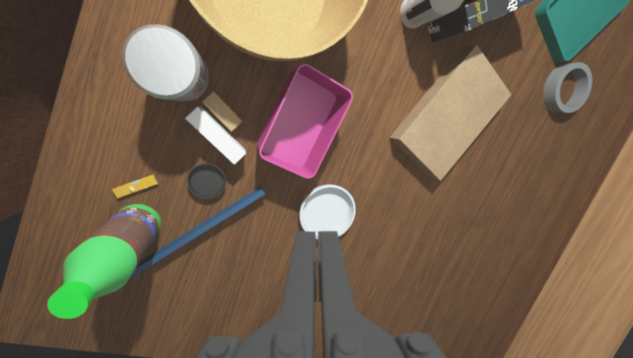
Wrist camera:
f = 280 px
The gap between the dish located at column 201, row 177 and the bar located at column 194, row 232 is 0.028 meters.
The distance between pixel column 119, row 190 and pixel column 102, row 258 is 0.145 meters.
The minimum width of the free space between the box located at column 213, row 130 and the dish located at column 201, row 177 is 0.024 meters.
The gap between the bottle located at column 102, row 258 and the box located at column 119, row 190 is 0.017 meters.
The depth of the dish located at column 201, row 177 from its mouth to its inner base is 0.011 meters.
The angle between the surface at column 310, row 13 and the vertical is 90°.
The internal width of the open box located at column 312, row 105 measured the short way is 0.084 meters.
